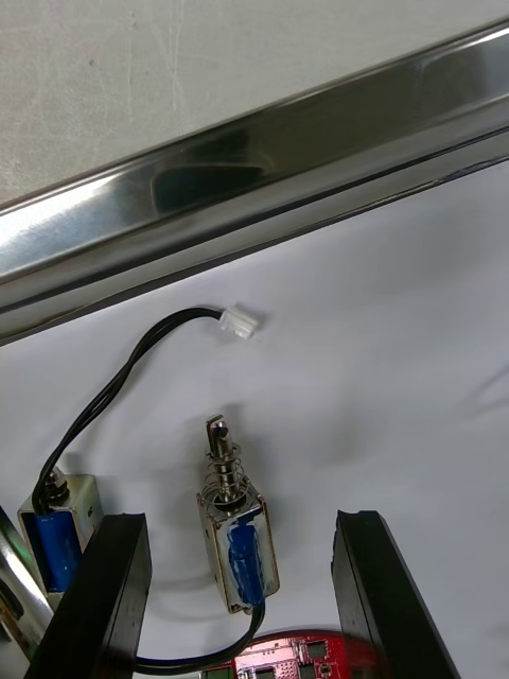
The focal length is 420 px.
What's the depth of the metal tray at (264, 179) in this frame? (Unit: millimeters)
69

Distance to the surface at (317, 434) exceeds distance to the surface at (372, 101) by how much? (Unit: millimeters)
50

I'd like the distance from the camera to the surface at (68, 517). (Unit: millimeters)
104

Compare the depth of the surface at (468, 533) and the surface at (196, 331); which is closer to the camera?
surface at (196, 331)

